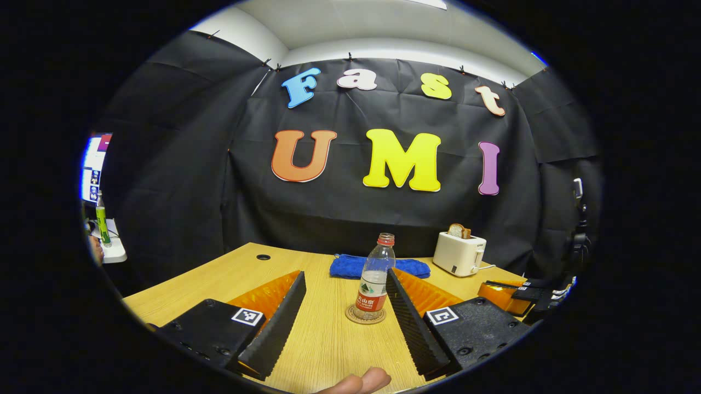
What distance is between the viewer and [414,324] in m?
0.063

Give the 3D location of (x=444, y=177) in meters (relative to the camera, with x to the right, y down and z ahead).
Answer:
(0.407, -0.107, 0.662)

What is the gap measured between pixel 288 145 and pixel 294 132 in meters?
0.079

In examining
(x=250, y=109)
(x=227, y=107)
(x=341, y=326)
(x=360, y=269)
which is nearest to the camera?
(x=341, y=326)

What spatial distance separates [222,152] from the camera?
61.0 centimetres

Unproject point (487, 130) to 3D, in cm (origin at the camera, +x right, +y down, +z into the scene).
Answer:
(72.8, -41.0, 62.6)

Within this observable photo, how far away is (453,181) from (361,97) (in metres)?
0.621

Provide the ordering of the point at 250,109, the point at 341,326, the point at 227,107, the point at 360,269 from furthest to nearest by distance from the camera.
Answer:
the point at 250,109 > the point at 227,107 > the point at 360,269 > the point at 341,326

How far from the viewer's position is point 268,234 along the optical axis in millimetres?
689

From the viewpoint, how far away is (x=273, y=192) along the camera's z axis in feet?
2.208

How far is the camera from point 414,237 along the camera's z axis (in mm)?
673

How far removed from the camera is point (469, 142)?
64.9 cm

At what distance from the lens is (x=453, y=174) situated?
656 mm

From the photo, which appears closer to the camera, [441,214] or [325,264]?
[325,264]

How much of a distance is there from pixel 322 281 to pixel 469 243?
478mm

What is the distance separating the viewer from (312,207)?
670 mm

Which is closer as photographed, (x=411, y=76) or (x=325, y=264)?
(x=325, y=264)

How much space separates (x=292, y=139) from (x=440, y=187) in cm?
68.4

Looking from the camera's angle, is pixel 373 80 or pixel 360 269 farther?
pixel 373 80

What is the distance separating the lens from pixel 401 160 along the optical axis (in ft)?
2.222

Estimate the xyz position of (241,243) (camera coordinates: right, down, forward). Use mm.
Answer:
(-515, 242, 683)

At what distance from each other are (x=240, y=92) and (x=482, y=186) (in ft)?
4.379

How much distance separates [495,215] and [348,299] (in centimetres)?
79.4
